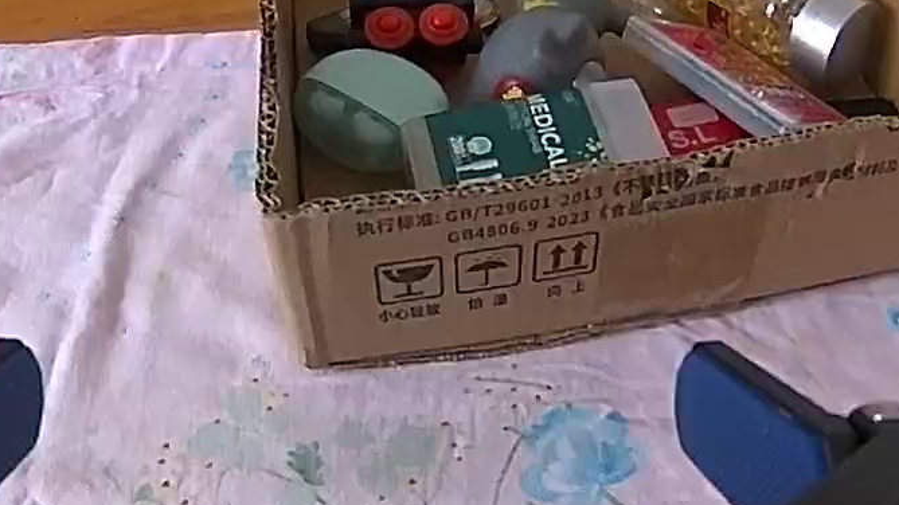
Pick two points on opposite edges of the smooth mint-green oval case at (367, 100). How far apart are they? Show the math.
Actual size ≈ 4.7 cm
Endpoints: (328, 157), (398, 57)
Size in pixels = √((398 − 328)² + (157 − 57)²) = 122 px
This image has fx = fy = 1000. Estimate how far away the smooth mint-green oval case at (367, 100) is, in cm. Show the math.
Distance from the camera = focal length × actual size ÷ size in pixels = 1000 × 4.7 ÷ 122 = 38.5 cm
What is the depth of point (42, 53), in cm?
47.5
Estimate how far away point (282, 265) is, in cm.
29.0
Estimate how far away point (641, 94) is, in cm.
35.6
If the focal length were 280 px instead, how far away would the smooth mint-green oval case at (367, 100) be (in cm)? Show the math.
Distance from the camera = focal length × actual size ÷ size in pixels = 280 × 4.7 ÷ 122 = 10.8 cm
